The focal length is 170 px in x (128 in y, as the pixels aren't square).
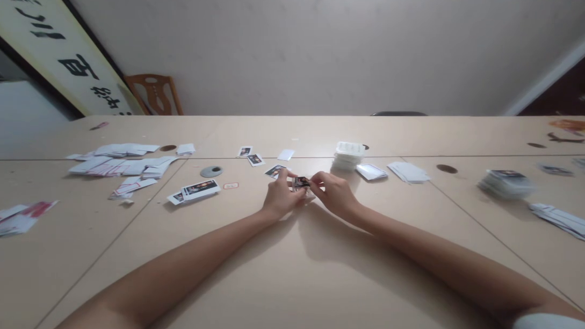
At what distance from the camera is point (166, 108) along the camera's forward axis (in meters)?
1.784

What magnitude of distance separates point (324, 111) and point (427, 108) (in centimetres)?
119.5

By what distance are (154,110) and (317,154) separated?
2116 millimetres

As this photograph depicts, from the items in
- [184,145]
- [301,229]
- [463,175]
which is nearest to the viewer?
[301,229]

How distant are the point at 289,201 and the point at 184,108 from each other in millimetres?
2068

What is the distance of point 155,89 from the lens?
1658mm

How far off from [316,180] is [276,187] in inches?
3.38

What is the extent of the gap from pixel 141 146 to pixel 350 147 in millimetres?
699

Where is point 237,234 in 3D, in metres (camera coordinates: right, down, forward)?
(-0.086, 0.146, 0.271)

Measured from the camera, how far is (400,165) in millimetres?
544

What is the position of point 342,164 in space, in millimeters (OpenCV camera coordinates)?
(141, 2, 480)

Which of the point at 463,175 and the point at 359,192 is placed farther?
the point at 463,175

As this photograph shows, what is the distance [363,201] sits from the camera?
0.407 m

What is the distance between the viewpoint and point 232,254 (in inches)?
10.82

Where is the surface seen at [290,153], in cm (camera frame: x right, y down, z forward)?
(-0.6, -5.0, 58.4)

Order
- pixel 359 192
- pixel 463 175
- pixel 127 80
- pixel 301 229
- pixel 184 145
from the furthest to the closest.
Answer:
pixel 127 80 → pixel 184 145 → pixel 463 175 → pixel 359 192 → pixel 301 229

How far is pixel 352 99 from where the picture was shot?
72.60 inches

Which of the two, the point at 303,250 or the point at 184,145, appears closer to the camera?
the point at 303,250

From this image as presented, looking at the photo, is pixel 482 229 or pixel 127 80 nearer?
pixel 482 229

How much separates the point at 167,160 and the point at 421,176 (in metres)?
0.774

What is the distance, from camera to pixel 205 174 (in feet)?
1.603

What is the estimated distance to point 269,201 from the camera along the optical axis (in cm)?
33.9

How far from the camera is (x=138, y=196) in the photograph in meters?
0.410
